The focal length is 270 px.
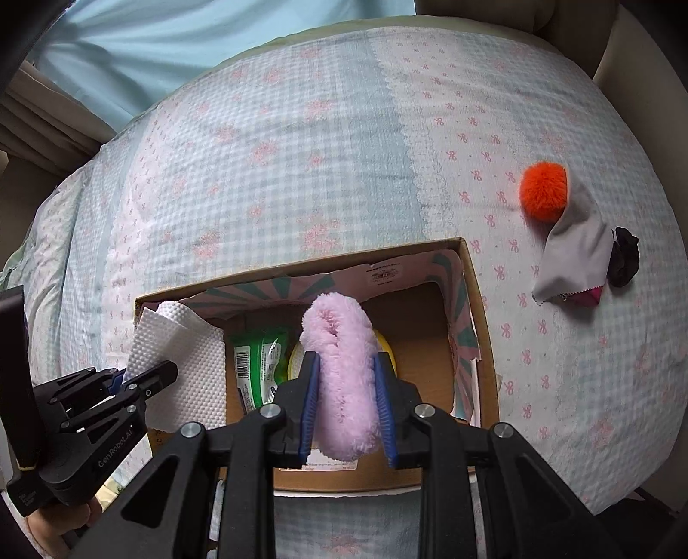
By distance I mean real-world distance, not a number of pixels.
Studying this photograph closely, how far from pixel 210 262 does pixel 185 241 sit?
6.7cm

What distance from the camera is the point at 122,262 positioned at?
14.71 inches

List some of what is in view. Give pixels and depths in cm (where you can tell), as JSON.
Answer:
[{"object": "curtain", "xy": [193, 38]}, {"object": "fluffy pink cloth", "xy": [344, 369], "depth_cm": 10.8}, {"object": "black scrunchie", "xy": [625, 257]}, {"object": "green wipes packet", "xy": [255, 366], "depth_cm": 24.5}, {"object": "grey cloth", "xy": [576, 249]}, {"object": "open cardboard box", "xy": [476, 301], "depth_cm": 15.9}]

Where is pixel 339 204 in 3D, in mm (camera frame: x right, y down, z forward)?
(-6, -106, 297)

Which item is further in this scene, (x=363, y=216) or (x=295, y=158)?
(x=295, y=158)

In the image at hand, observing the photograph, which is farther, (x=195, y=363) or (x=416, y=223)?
(x=416, y=223)

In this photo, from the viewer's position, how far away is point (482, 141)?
0.270 meters

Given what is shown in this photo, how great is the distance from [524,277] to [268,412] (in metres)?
0.282

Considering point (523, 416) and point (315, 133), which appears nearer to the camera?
point (523, 416)

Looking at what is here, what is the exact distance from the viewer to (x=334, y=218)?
0.970 ft

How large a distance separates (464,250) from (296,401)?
0.144 metres

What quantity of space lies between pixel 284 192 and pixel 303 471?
307 mm

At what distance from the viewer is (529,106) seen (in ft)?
0.840

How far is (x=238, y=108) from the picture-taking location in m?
0.368

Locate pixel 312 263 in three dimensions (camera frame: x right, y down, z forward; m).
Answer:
(-0.022, -0.021, 0.184)

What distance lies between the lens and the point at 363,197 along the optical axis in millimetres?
293

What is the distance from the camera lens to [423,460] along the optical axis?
0.062 m

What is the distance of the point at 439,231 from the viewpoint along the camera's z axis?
0.891ft
